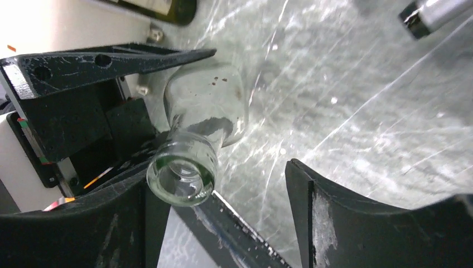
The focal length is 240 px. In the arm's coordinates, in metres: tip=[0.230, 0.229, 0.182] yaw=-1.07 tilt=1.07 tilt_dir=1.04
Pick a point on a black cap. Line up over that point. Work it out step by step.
Black cap: pixel (409, 16)
Where the gripper would land: (339, 147)
Gap right in the image ~ 0.074 m
Gap up in the image ~ 0.108 m
Image right, in the arm's axes = (cos(yaw), sin(yaw)) = (cos(-1.07), sin(-1.07)) = (0.480, -0.877)
Image up, in the arm's axes = (-sin(yaw), cos(yaw)) = (0.877, 0.480)
Move = gap right * image right + gap up * image up = 0.074 * (0.480, -0.877) + 0.108 * (0.877, 0.480) = (0.130, -0.013) m
Target = tip + move = (0.230, 0.229) + (0.130, -0.013) = (0.360, 0.216) m
Length of the move = sqrt(0.130**2 + (-0.013)**2) = 0.131 m
Lined up before the move (within 0.02 m)? 0.131 >= 0.02, so no
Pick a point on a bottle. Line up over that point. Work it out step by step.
Bottle: pixel (174, 170)
Where the gripper would land: (339, 147)
Gap right in the image ~ 0.017 m (as if seen from straight overhead; perspective puts the point's pixel left of the landing spot)
Gap up in the image ~ 0.003 m
Image right, in the arm's axes = (cos(yaw), sin(yaw)) = (cos(-1.07), sin(-1.07)) = (0.480, -0.877)
Image up, in the arm's axes = (-sin(yaw), cos(yaw)) = (0.877, 0.480)
Move = gap right * image right + gap up * image up = 0.017 * (0.480, -0.877) + 0.003 * (0.877, 0.480) = (0.011, -0.013) m
Target = tip + move = (0.230, 0.229) + (0.011, -0.013) = (0.241, 0.216) m
Length of the move = sqrt(0.011**2 + (-0.013)**2) = 0.017 m
Lined up before the move (within 0.02 m)? 0.017 < 0.02, so yes
